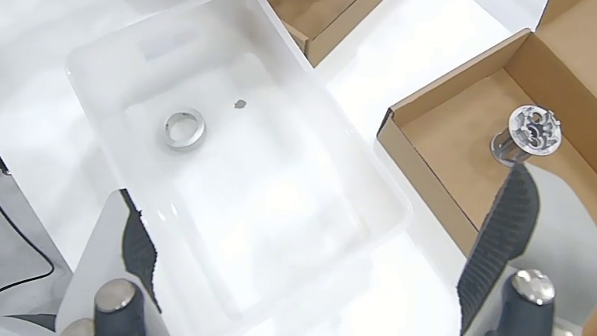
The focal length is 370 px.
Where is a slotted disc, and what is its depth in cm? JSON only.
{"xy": [533, 128], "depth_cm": 39.2}
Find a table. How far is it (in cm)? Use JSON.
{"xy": [26, 7], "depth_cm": 46.0}
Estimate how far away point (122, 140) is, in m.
0.403
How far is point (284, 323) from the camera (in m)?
0.360
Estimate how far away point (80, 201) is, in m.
0.379
